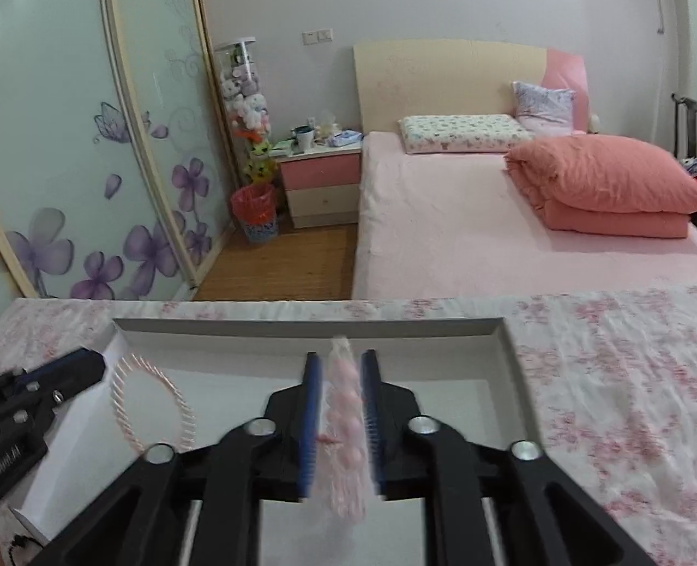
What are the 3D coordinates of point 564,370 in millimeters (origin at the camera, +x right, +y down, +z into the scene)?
(155, 63, 201)

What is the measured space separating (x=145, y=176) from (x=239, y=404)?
140.9 cm

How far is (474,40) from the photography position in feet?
4.84

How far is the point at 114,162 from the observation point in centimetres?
103.2

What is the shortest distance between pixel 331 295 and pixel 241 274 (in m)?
0.53

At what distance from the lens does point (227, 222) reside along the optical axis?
1976mm

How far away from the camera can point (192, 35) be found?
4.572 ft

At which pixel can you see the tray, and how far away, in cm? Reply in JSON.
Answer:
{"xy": [309, 326], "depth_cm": 23.1}

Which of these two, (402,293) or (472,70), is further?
(472,70)

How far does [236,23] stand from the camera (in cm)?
149.4

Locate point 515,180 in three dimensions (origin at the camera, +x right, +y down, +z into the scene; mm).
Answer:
(642, -392, 1140)

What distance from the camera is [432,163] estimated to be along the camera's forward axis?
4.451ft

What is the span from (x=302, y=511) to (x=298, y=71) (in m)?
2.08

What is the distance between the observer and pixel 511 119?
1.54m

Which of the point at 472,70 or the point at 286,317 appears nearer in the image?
the point at 286,317

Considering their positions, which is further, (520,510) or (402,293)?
(402,293)

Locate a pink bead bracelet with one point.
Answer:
(344, 424)

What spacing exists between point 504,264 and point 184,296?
142.0 cm

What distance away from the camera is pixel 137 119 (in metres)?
1.08
